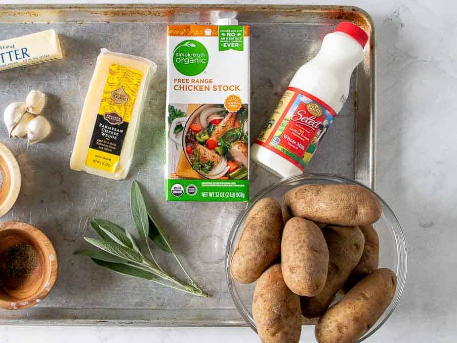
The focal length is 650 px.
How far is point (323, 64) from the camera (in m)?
0.653
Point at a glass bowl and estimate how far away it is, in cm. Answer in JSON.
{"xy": [385, 259], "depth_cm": 66.6}
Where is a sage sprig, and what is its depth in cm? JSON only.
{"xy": [130, 251], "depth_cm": 67.4}
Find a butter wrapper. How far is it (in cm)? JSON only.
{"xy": [8, 54], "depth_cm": 68.0}
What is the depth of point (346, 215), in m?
0.594
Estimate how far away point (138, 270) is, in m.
0.688
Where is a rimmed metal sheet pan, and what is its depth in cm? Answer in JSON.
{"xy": [101, 196], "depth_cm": 69.9}
